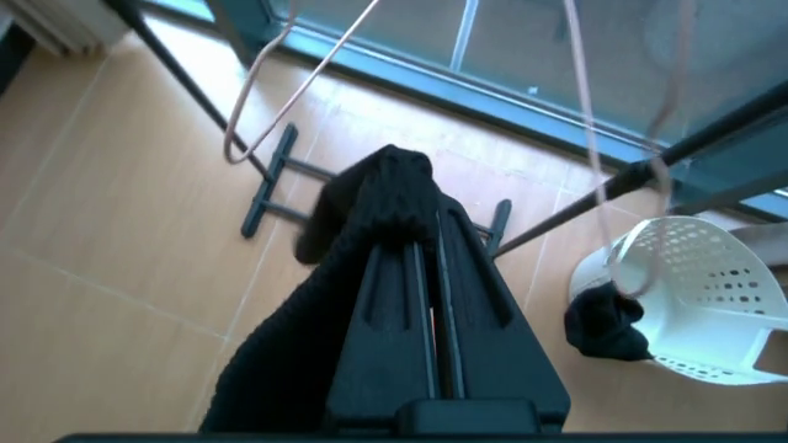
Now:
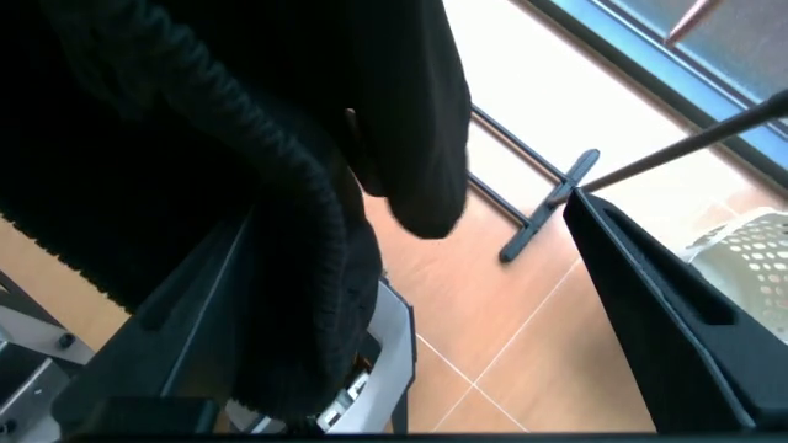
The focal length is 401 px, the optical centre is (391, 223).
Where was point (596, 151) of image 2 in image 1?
[508, 201]
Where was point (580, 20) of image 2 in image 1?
[452, 107]
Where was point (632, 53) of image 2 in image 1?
[501, 120]
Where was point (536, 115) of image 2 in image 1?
[445, 191]
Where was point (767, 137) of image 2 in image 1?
[624, 153]
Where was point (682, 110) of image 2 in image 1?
[556, 150]
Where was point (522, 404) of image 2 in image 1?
out of view
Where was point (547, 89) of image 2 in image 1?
[446, 168]
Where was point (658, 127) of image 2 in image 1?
[544, 170]
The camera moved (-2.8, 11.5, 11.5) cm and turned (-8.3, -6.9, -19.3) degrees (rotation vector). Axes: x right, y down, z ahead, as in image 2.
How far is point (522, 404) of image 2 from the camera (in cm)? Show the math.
In image 1: out of view, so can't triangulate
Estimated depth ≈ 108.1 cm
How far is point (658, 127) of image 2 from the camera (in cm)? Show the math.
In image 1: (544, 170)
Lens distortion: small
Without the rotation = (544, 170) rotated by (8.3, 6.9, 19.3) degrees = (626, 173)
Parallax in y = 173 − 127 = 46 px
Pixels from centre = 173 − 223 = -50 px
Depth = (focal length × move down − pixels from centre × move ahead) ÷ parallax = (401 × 11.5 − (-50) × 11.5) ÷ 46 = (4611.5 − (-575)) ÷ 46 = 5186.5 ÷ 46 = 112.8 cm
